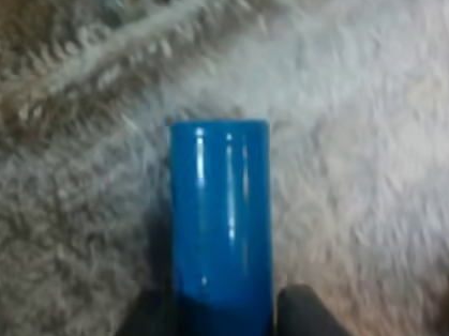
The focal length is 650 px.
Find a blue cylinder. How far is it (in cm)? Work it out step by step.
Position in the image: (219, 157)
Edge pixels: (174, 253), (271, 250)
Apparent size = √((271 - 174)² + (253 - 250)²) = 97 px
Real size ≈ 1.5 cm
Distance from the camera = focal length · real size / apparent size = 650 · 1.5 / 97 = 10.1 cm
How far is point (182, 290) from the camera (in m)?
0.10
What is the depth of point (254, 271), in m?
0.10
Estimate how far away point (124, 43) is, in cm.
12.1
